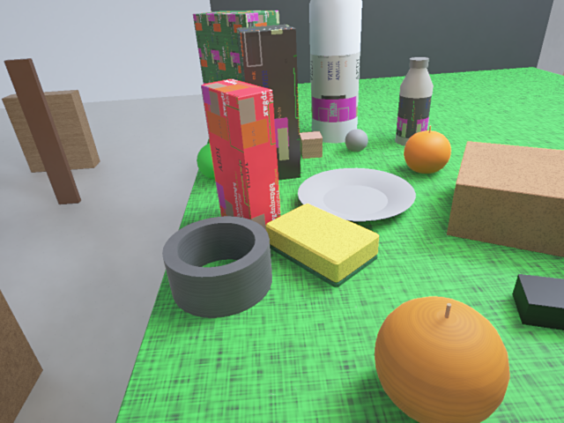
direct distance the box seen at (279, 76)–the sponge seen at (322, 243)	26.0 centimeters
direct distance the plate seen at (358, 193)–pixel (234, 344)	29.5 centimeters
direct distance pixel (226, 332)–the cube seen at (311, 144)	40.5 centimeters
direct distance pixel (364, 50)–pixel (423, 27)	18.0 centimeters
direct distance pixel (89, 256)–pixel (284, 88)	167.0 centimeters
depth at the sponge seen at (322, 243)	39.9 centimeters
